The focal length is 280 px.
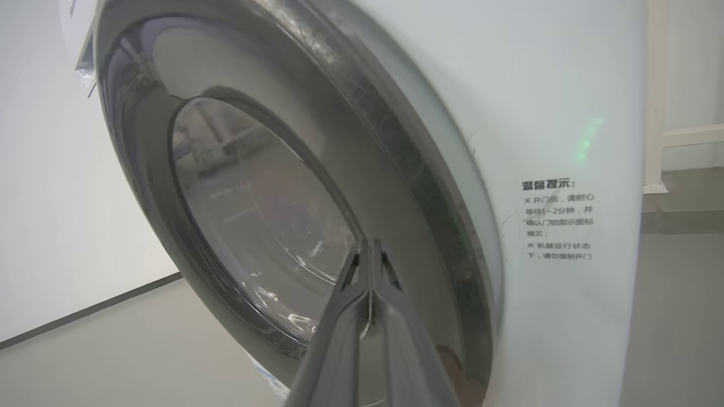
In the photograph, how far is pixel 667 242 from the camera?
0.674m

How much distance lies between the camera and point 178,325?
0.943 metres

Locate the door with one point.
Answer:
[255, 215]

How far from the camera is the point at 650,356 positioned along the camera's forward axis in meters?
0.479

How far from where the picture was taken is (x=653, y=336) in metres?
0.506

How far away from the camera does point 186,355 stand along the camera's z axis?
836 millimetres

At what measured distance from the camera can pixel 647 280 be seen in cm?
60.7

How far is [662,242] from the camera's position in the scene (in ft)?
2.212

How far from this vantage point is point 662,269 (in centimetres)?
62.7
